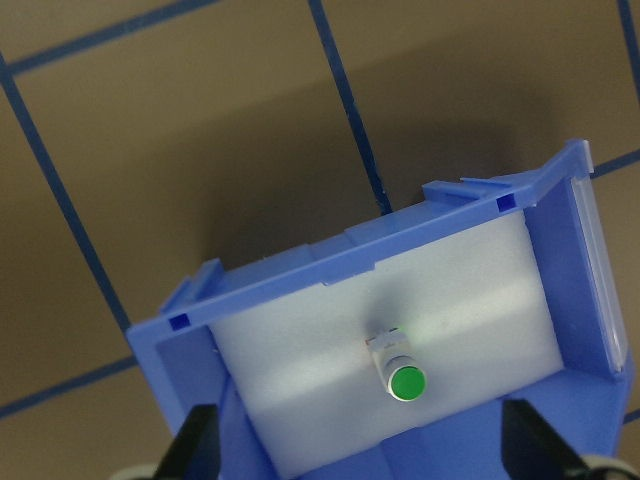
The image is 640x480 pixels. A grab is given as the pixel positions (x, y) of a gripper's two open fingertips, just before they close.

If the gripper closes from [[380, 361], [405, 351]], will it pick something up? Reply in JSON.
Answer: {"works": false, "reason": "too_narrow"}

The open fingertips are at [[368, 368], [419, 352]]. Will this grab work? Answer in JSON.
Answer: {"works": true}

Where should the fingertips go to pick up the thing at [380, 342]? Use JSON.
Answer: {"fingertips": [[363, 370], [424, 349]]}

